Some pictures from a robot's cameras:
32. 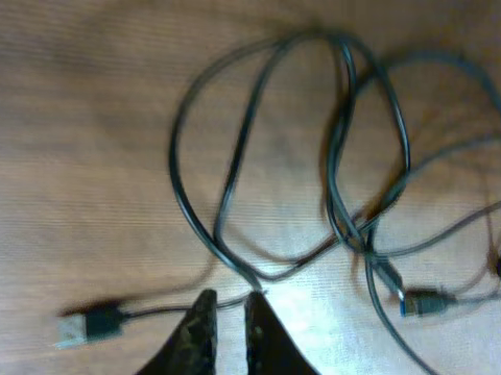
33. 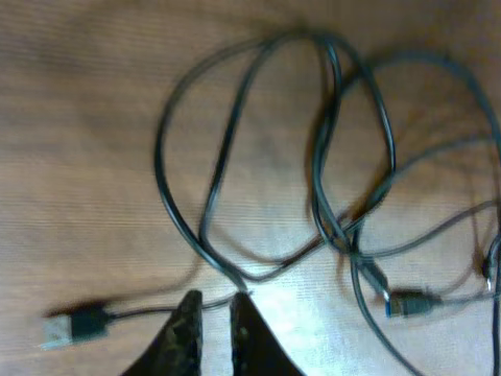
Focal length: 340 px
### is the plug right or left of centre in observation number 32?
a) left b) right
a

